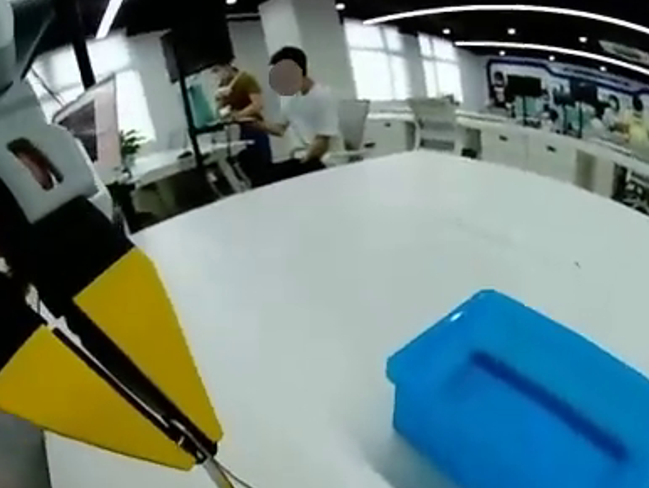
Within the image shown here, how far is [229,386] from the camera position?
0.247m

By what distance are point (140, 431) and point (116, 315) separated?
0.026 meters

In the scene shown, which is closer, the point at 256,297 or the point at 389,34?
the point at 256,297

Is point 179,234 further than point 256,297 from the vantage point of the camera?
Yes

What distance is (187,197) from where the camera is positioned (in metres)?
2.187

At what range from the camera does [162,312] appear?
0.232 feet

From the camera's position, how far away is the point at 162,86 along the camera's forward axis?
10.901 feet

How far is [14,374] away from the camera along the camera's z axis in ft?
0.154

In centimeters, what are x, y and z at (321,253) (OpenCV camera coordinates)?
(-0.3, 1.2, 45.3)

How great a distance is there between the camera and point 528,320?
0.711 ft

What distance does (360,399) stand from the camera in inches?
9.01

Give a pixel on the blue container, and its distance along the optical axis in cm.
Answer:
[532,441], 17.4 cm

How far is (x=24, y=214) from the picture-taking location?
61mm

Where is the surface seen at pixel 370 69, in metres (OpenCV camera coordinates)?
(0.692, -2.354, 4.336)

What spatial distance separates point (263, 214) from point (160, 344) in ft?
1.875

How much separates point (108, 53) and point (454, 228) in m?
3.955

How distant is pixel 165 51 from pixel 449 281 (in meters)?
2.002

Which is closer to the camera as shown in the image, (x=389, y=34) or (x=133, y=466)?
(x=133, y=466)
